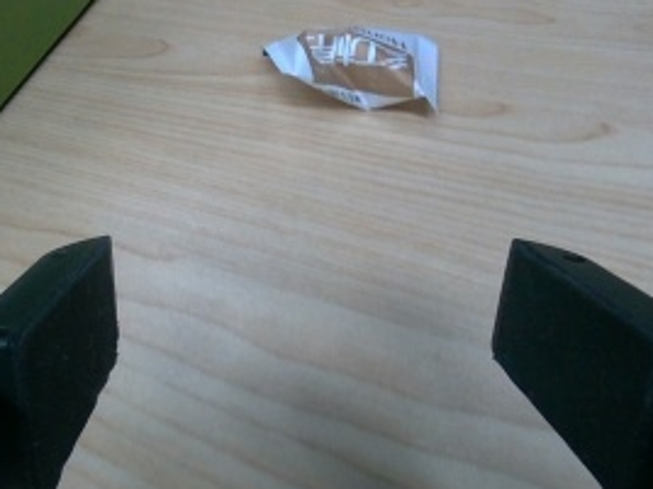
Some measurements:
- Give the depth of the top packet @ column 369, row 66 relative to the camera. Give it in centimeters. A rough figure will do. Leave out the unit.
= 18
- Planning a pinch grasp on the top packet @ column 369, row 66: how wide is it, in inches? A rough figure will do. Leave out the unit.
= 1
